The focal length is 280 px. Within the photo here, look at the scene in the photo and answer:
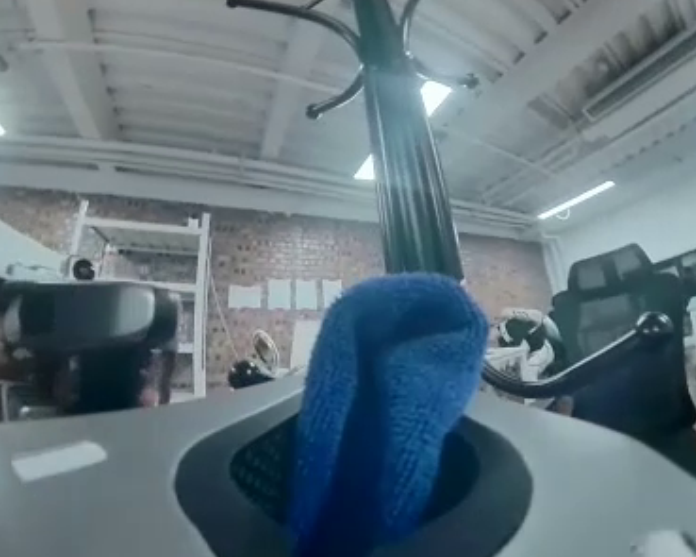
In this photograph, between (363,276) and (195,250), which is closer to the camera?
(195,250)

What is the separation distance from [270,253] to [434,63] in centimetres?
217.7

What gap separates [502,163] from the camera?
2.97 metres

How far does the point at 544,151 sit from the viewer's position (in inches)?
106.55

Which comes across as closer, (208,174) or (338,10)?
(338,10)

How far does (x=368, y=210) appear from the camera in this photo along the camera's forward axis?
10.540 ft

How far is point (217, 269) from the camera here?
2446 mm

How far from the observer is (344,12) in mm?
1293

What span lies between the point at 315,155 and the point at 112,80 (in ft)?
6.42

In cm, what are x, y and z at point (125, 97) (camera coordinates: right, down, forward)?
(-184.8, -138.5, 169.9)

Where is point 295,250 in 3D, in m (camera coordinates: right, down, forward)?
(-0.522, -0.272, 2.788)

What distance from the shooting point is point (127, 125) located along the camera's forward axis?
201.1 cm

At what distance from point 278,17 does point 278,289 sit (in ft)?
7.14

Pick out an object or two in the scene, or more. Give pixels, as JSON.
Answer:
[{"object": "pole", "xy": [406, 189]}, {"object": "blue cloth", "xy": [378, 405]}]

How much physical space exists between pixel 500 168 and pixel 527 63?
1646 millimetres

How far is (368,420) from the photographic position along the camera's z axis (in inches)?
2.96

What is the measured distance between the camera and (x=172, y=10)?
1.12m

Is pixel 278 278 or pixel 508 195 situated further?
pixel 508 195
